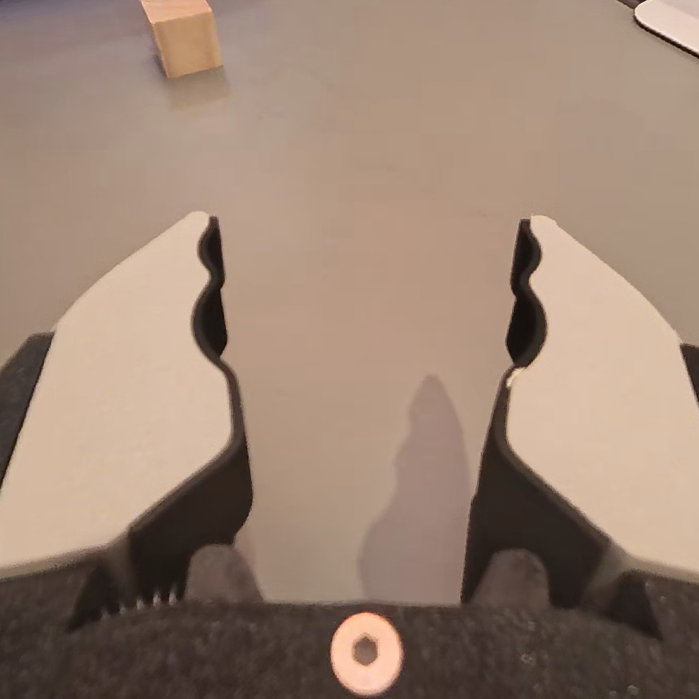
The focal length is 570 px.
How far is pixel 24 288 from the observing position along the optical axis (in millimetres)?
268

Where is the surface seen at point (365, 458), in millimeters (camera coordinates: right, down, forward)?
(7, 36, 217)

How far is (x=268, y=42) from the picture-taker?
15.15 inches

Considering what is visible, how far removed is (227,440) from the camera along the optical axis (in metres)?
0.076

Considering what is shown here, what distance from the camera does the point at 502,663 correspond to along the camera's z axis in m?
0.053

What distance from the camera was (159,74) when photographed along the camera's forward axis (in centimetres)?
36.6

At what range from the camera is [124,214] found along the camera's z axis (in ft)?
0.961

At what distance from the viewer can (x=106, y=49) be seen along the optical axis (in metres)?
0.388

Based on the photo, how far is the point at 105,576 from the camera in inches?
2.60

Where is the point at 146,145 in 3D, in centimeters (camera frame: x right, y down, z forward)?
(-11.8, -12.2, 32.4)

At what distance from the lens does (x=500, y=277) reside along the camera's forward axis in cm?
26.0

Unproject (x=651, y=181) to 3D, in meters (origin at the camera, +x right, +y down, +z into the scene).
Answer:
(0.163, -0.093, 0.290)

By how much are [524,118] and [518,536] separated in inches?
12.21
